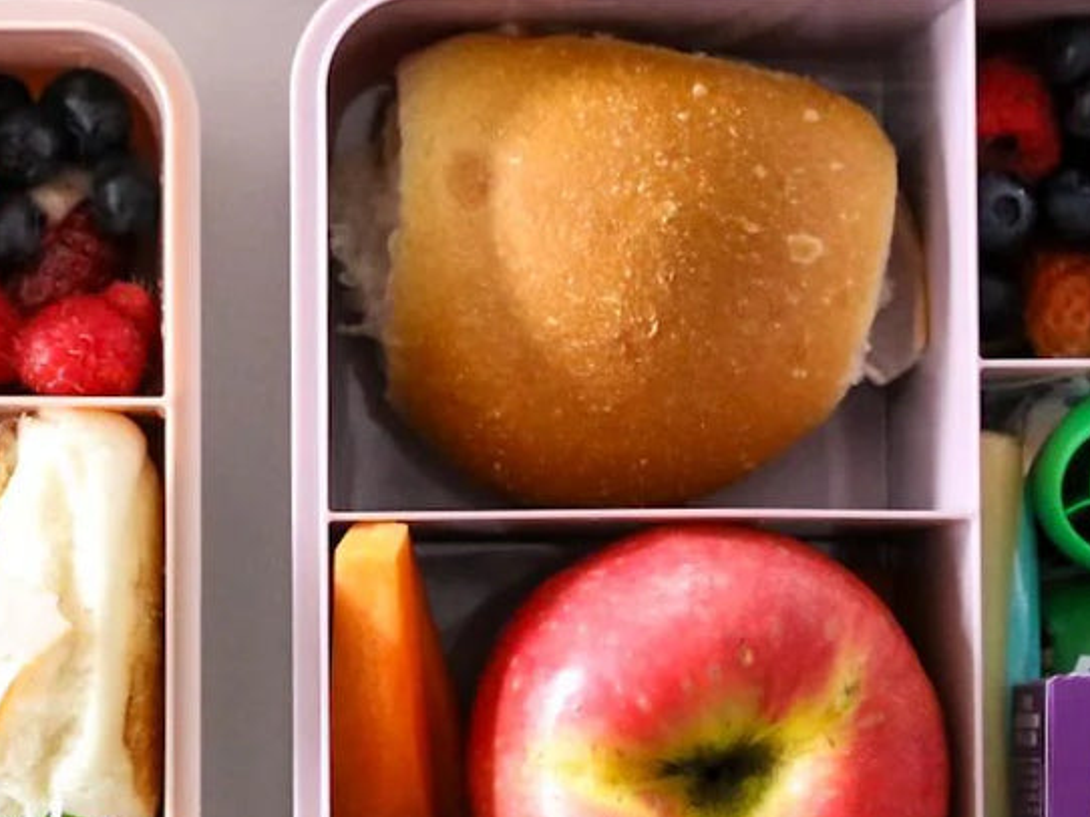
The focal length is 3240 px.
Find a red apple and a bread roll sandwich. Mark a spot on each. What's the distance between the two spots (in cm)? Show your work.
Red apple: pixel (708, 773), depth ≈ 51.1 cm
Bread roll sandwich: pixel (616, 262), depth ≈ 51.8 cm
Gap in the image plane ≈ 8.2 cm
Depth gap = 51.8 − 51.1 = 0.7 cm
Straight-line distance = √(gap in the image plane² + depth gap²) = √(8.2² + 0.7²) = 8.2 cm
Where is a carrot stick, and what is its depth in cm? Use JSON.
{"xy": [383, 725], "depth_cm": 51.5}
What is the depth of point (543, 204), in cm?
51.9
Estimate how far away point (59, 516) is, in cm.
50.3
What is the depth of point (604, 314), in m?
0.518
